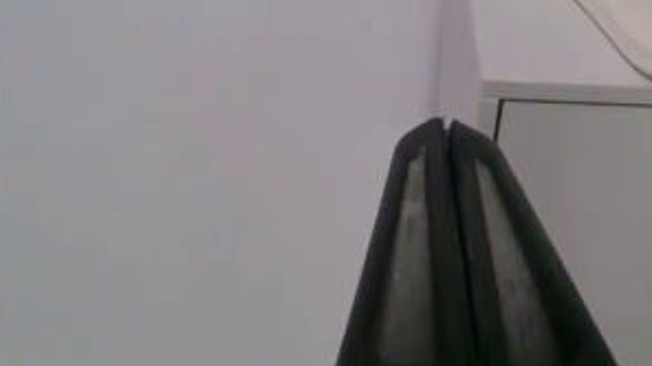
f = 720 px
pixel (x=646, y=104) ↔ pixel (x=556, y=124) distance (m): 0.038
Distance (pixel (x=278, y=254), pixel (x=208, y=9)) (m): 0.255
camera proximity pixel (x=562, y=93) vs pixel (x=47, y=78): pixel (x=562, y=93)
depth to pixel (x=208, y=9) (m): 0.555
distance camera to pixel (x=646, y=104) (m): 0.287
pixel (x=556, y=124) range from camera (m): 0.293
